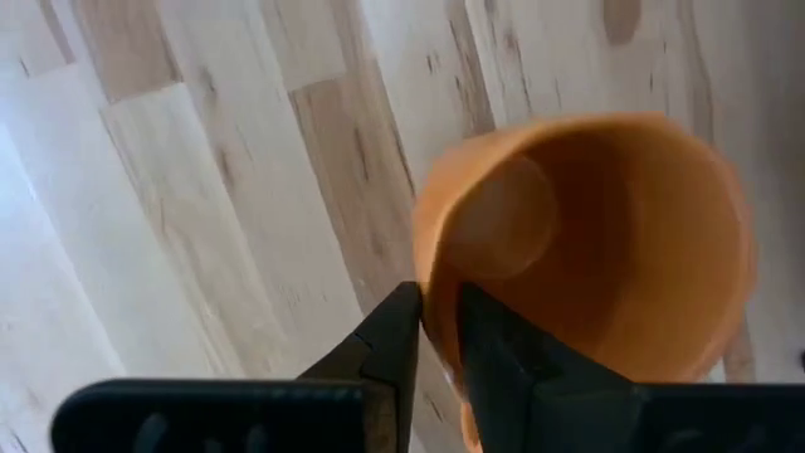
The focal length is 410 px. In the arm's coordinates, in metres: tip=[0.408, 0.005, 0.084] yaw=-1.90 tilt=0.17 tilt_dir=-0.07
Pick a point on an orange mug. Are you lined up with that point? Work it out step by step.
Orange mug: pixel (582, 213)
Going straight down, the gripper lands at: (442, 300)
Error right in the picture ≈ 0.056 m
Error up in the picture ≈ 0.016 m
Picture right, in the arm's axes = (cos(yaw), sin(yaw)) = (cos(-1.90), sin(-1.90)) = (-0.323, -0.946)
Picture up, in the arm's axes = (-sin(yaw), cos(yaw)) = (0.946, -0.323)
Move = error right * picture right + error up * picture up = 0.056 * (-0.323, -0.946) + 0.016 * (0.946, -0.323) = (-0.003, -0.058) m
Target = tip + move = (0.408, 0.005) + (-0.003, -0.058) = (0.405, -0.053) m
Length of the move = sqrt((-0.003)^2 + (-0.058)^2) = 0.058 m
Lined up (within 0.02 m)? 0.058 >= 0.02, so no
